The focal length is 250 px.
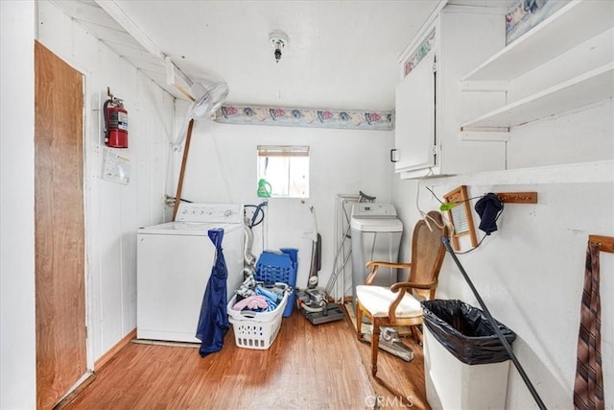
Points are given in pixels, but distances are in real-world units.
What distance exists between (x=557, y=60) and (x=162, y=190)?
2.98 metres

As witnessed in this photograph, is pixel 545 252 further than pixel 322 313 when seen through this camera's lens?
No

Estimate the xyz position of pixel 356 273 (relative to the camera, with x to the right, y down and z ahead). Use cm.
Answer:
(50, 68, 250)

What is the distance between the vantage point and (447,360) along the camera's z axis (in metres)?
1.24

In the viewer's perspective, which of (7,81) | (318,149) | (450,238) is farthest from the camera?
(318,149)

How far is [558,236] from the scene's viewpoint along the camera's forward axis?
1.01 m

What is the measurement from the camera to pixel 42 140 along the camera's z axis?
1277mm

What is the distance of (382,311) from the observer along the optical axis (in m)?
1.71

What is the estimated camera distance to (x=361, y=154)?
2.91 m

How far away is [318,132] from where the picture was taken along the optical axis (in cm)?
288

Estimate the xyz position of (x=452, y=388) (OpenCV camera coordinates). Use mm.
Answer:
(706, 890, 1207)

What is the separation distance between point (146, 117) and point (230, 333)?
2063 mm

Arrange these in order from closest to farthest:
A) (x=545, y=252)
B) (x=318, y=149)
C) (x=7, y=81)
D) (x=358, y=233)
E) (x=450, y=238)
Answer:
(x=7, y=81), (x=545, y=252), (x=450, y=238), (x=358, y=233), (x=318, y=149)

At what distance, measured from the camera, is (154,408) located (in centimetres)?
143

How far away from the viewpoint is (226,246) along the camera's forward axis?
2.14 metres

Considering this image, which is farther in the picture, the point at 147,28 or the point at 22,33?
the point at 147,28

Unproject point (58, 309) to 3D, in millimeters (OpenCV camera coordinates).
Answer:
(-1390, 584, 1387)

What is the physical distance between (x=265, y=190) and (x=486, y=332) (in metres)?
2.26

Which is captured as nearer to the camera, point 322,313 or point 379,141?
point 322,313

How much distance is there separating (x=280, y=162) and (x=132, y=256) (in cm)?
171

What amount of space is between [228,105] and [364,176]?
1740 mm

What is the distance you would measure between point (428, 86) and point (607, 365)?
1398mm

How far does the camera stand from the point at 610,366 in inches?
33.3
